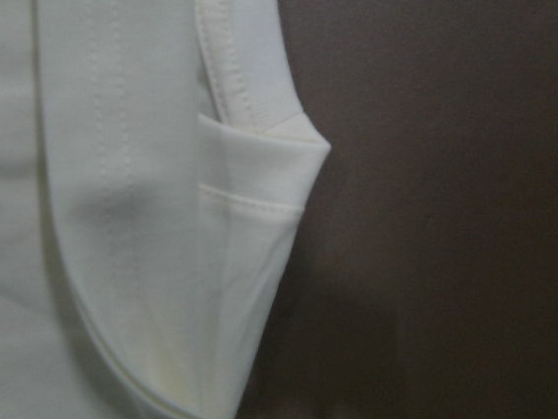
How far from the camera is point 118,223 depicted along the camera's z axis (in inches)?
5.22

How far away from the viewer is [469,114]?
0.168 m

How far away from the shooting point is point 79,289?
0.131 meters

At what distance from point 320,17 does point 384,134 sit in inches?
1.77

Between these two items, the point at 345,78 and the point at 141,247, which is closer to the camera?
the point at 141,247

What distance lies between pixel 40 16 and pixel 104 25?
17 millimetres

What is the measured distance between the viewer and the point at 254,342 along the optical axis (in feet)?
0.481

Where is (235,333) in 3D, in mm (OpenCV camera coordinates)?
(-13, 39, 144)

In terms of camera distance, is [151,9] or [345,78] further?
[345,78]

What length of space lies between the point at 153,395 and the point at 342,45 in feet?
0.409

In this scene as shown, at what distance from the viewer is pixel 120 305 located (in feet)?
0.438

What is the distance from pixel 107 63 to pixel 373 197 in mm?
94

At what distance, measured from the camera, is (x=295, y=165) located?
148 mm

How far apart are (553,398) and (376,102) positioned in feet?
0.456

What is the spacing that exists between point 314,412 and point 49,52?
0.137 m

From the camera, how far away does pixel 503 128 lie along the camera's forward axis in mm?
173

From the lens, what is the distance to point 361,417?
0.159 m

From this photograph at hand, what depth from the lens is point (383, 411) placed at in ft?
0.527

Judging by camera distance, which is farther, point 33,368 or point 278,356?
point 278,356

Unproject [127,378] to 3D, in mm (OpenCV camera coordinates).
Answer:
(-43, 48, 131)

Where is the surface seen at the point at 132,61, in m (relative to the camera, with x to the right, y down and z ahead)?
(-0.042, -0.043, 0.133)
